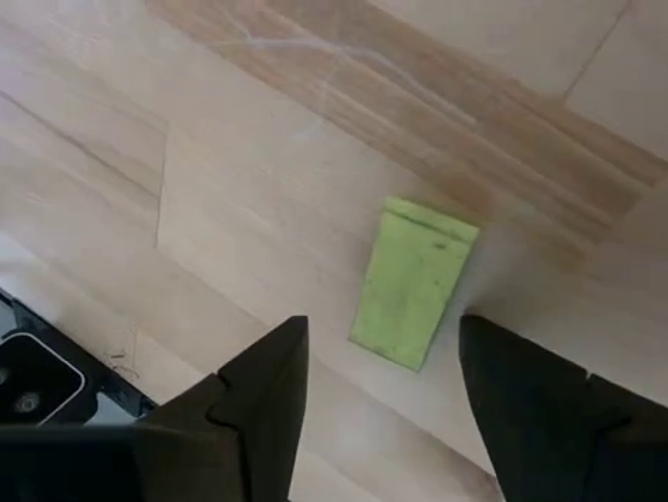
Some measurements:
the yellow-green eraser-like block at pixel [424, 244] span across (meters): 0.020
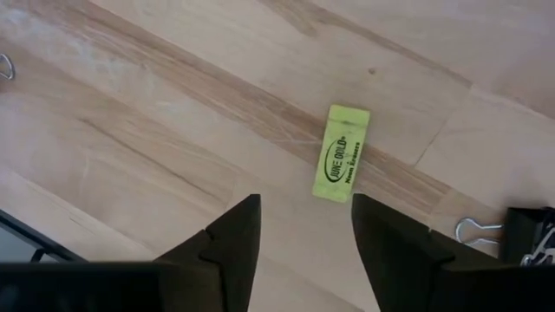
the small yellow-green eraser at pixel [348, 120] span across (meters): 0.020
